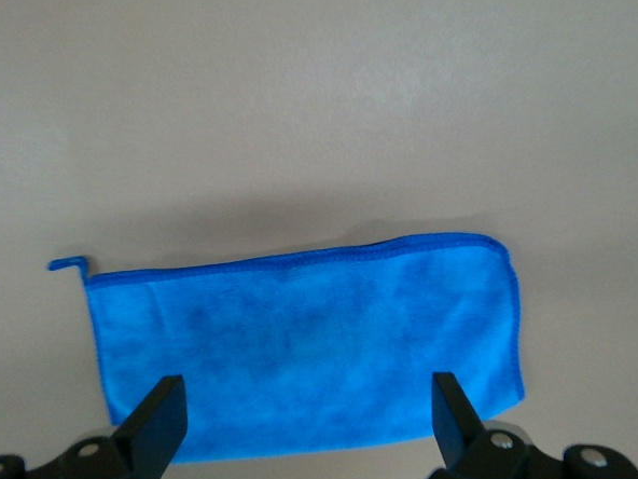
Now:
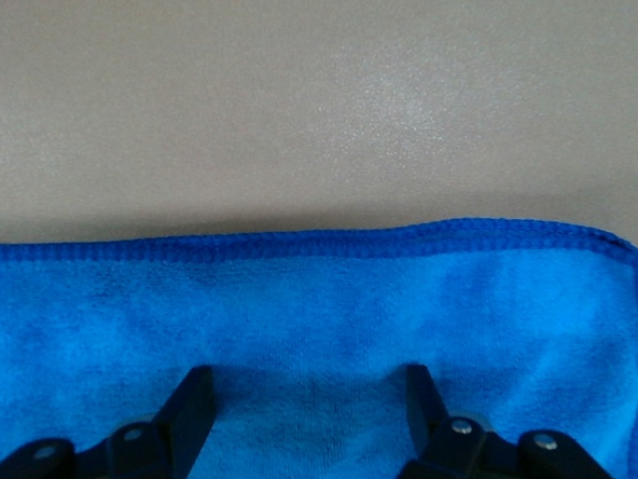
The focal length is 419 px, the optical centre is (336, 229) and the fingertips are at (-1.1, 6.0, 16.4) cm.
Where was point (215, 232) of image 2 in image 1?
[284, 252]
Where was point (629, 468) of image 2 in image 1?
[512, 357]
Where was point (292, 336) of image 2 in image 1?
[328, 302]
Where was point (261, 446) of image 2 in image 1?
[317, 361]
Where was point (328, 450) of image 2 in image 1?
[352, 360]
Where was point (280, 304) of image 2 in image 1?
[321, 287]
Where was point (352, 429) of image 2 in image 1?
[364, 348]
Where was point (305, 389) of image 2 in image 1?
[337, 329]
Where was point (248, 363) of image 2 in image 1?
[307, 318]
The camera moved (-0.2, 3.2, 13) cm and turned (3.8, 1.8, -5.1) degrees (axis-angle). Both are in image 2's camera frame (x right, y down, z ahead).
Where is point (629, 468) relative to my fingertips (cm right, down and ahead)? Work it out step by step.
Match in image 1: (512, 357)
Lens distortion: small
Corrected for the turn = (512, 357) rotated by (-3.8, -1.8, 5.1) degrees = (487, 401)
Parallax in x = 487 - 629 = -142 px
Pixels from centre = 487 - 336 = 151 px
Depth = (focal length * move right - pixels from centre * move ahead) / parallax = (419 * (-0.2) - 151 * 13) / (-142) = (-83.8 - 1963) / (-142) = -2046.8 / (-142) = 14.4 cm
Right of the camera ≈ 10.2 cm
Down from the camera ≈ 8.3 cm
From the fingertips = (right, down, depth) - fingertips = (10.2, 8.3, 14.4) - (-1.1, 6.0, 16.4) = (11.3, 2.3, -2.0) cm
Would closing now pinch that exact spot? no
